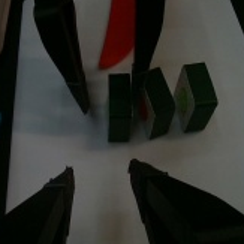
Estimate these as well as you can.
Work out whether pixel (189, 147) or pixel (235, 30) is the more distant one.
Pixel (235, 30).

What distance is pixel (184, 225) from the camera at, in m?
About 0.080m.

depth check: pixel (190, 81) beyond pixel (172, 42)?
Nope.

Which one is deeper in the image, pixel (179, 169) or the red knife at pixel (123, 18)?
The red knife at pixel (123, 18).

